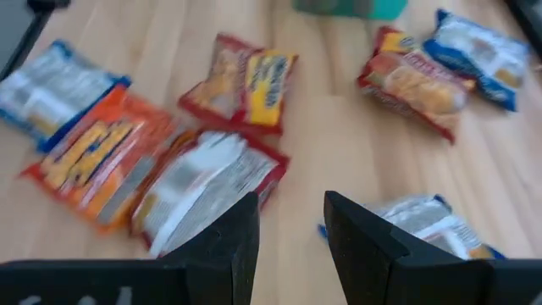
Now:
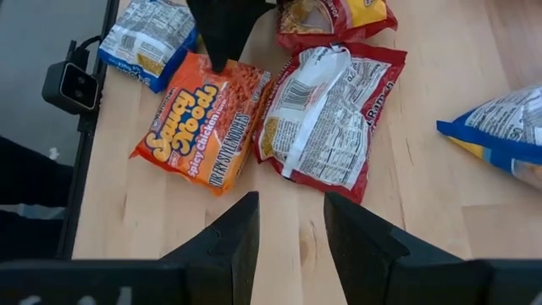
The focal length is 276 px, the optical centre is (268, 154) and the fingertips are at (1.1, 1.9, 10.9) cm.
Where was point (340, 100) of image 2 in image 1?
[223, 189]
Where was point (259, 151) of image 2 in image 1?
[132, 225]
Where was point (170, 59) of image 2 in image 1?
[68, 121]
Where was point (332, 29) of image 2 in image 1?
[230, 116]
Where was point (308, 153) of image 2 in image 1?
[179, 238]
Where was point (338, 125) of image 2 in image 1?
[214, 215]
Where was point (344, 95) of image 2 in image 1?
[228, 184]
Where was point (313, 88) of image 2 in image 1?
[200, 173]
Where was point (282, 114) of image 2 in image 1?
[161, 193]
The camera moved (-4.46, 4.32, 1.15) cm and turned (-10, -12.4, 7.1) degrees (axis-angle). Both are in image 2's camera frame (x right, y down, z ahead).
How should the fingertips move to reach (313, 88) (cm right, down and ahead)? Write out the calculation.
In image 1: (200, 173)
Lens distortion: small
Without the rotation = (200, 173) rotated by (10, 12.4, -7.1) degrees = (261, 129)
Disparity in x = 261 - 313 = -52 px
Pixels from centre = 261 - 268 = -7 px
Depth = (focal length × move right - pixels from centre × move ahead) / disparity = (276 × (-4.46) - (-7) × 1.15) / (-52) = (-1230.96 - (-8.05)) / (-52) = -1222.91 / (-52) = 23.5 cm
Right of the camera = (x - centre x) × depth / focal length = (313 - 268) × 23.5 / 276 = 3.8 cm
Down from the camera = (y - centre y) × depth / focal length = (88 - 154) × 23.5 / 276 = -5.6 cm
From the fingertips = (right, down, depth) - fingertips = (3.8, -5.6, 23.5) - (1.1, 1.9, 10.9) = (2.7, -7.5, 12.6) cm
If I closed now, would that point be between the fingertips? no
